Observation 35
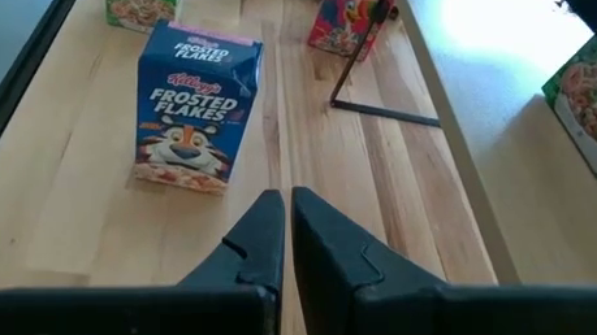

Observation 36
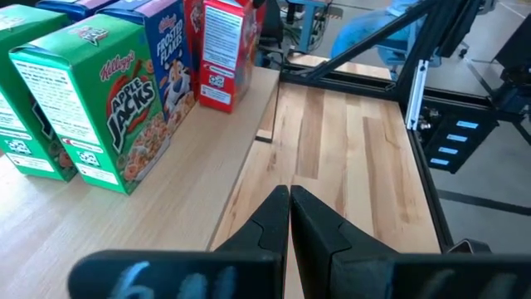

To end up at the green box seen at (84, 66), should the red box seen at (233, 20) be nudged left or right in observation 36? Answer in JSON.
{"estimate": "left"}
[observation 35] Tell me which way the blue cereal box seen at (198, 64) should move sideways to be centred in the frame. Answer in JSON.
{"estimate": "right"}
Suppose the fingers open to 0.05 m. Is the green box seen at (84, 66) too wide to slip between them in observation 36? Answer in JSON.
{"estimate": true}
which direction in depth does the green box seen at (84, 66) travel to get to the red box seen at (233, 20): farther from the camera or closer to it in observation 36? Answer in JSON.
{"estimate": "farther"}
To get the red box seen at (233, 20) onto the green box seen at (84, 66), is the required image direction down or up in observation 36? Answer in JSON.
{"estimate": "down"}
